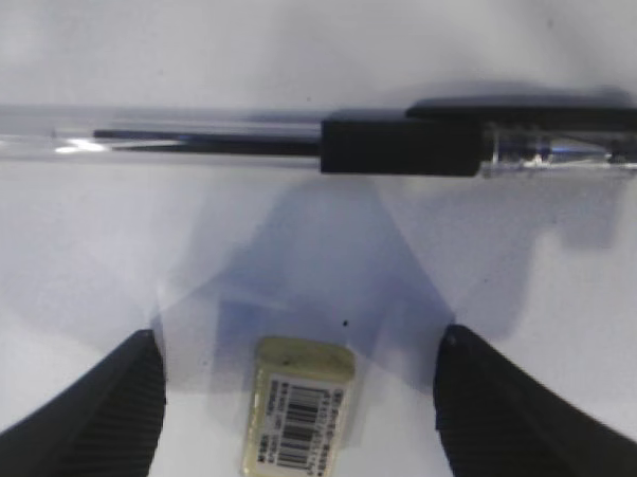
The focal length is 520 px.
Current distance from fingertips to the pen near (490,142), in m? Number only.
0.061

Please tell me how far I should go up or down in the gripper frame to center on the barcode label near (302,415). [m] Number only. Use signs: + is up.
-0.010

How far from the tips of my gripper is the pale yellow-green eraser near (304,375), in m? Number only.
0.011

The barcode label near (302,415) is how far from the camera, in m? Number only.
0.114

